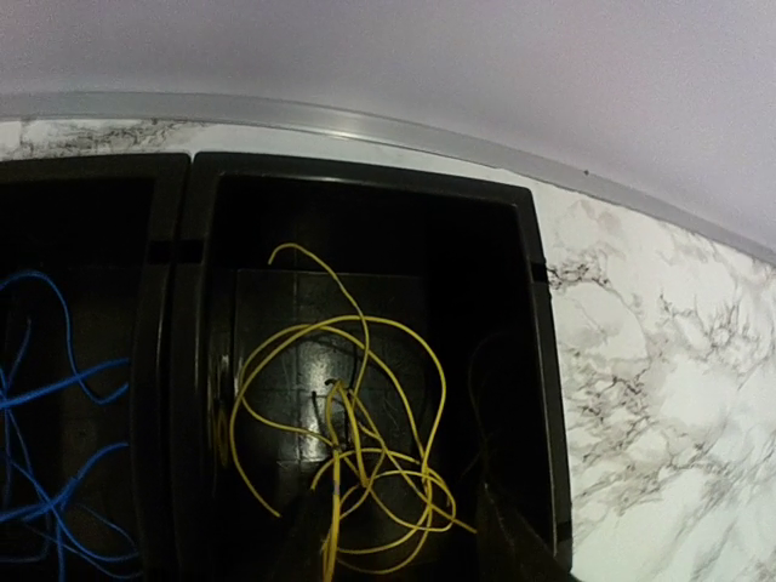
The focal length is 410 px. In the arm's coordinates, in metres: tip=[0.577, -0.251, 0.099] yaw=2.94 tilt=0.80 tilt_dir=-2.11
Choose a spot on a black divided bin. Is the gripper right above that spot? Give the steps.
Black divided bin: at (438, 254)
Going straight down, the gripper lands at: (343, 477)
Gap right in the image ≈ 0.037 m
Gap up in the image ≈ 0.094 m
Image right, in the arm's axes = (cos(yaw), sin(yaw)) = (cos(2.94), sin(2.94)) = (-0.980, 0.200)
Image up, in the arm's axes = (-sin(yaw), cos(yaw)) = (-0.200, -0.980)
Move = gap right × image right + gap up × image up = 0.037 × (-0.980, 0.200) + 0.094 × (-0.200, -0.980) = (-0.055, -0.085) m
New position = tip + move = (0.577, -0.251) + (-0.055, -0.085) = (0.522, -0.336) m
Distance to move = √((-0.055)² + (-0.085)²) = 0.101 m
Lined up (within 0.02 m)? 0.101 ≥ 0.02, so no
